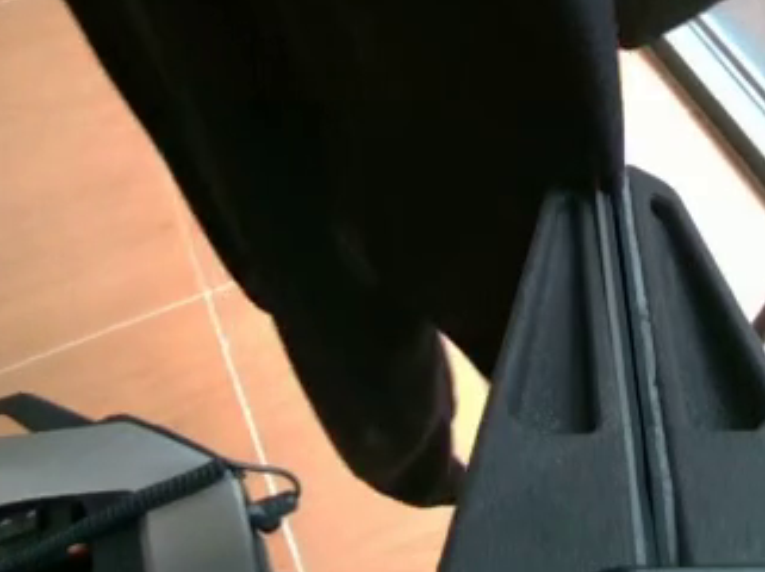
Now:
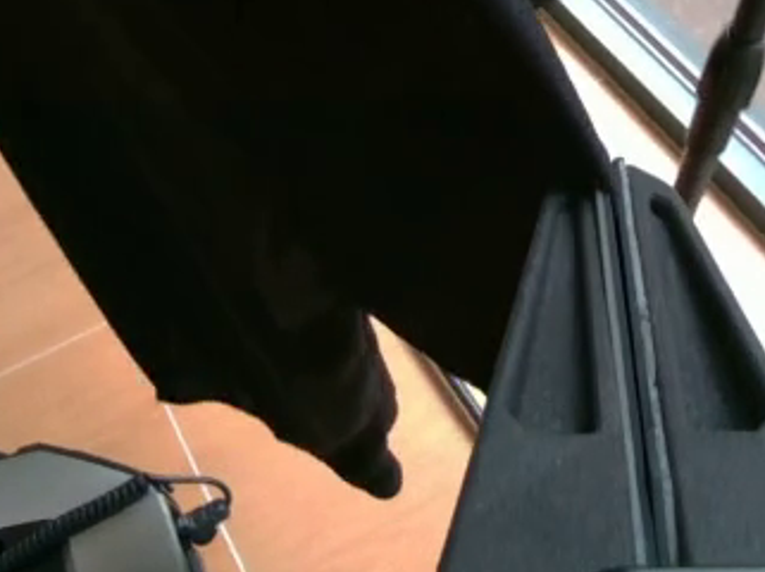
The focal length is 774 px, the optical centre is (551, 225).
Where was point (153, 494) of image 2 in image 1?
[229, 479]
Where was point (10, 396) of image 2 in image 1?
[89, 363]
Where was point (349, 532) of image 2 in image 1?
[402, 535]
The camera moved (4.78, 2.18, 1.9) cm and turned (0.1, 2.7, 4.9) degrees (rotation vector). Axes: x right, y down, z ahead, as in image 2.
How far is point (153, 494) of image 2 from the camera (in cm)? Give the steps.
In image 1: (229, 479)
Lens distortion: small
Corrected for the turn = (229, 479) rotated by (-0.1, -2.7, -4.9) degrees = (209, 514)
Shift in x = 209 - 153 = 56 px
Pixels from centre = 209 - 551 = -342 px
Depth = (focal length * move right - pixels from centre * move ahead) / shift = (774 * 4.78 - (-342) * 1.9) / 56 = (3699.72 - (-649.8)) / 56 = 4349.52 / 56 = 77.7 cm
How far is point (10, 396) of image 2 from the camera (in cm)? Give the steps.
In image 1: (89, 363)
Lens distortion: too large to triangulate
Estimated depth: about 105.5 cm
